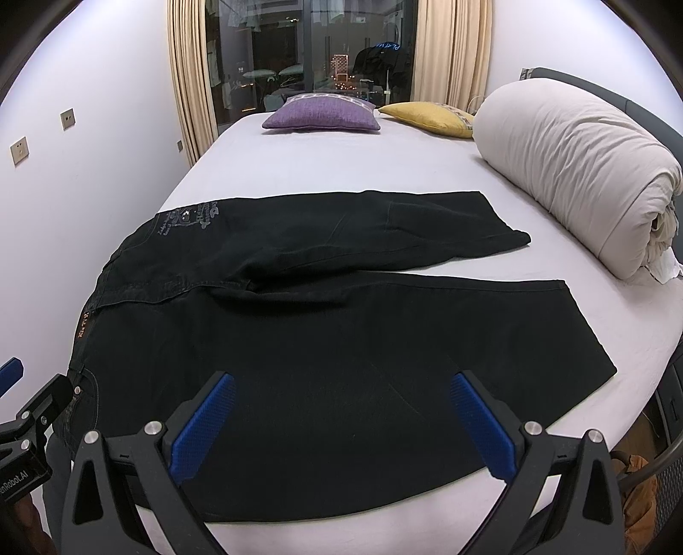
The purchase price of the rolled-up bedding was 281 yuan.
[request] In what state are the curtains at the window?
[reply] Drawn open
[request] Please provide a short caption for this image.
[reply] Robotic grippers poised over black trousers laid out on a bed.
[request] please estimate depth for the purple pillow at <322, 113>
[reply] ~77.6 centimetres
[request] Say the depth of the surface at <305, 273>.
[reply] ~28.2 centimetres
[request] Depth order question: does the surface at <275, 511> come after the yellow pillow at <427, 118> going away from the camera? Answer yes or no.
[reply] No
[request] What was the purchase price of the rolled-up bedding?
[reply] The purchase price of the rolled-up bedding was 281 yuan.
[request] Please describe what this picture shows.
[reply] A pair of black trousers lies spread out on a white bed in a room with cushions, a rolled-up quilt and a curtained window, with robotic grippers in the foreground.
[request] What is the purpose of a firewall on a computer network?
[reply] A firewall monitors network traffic and blocks connections that are not permitted by its security rules.
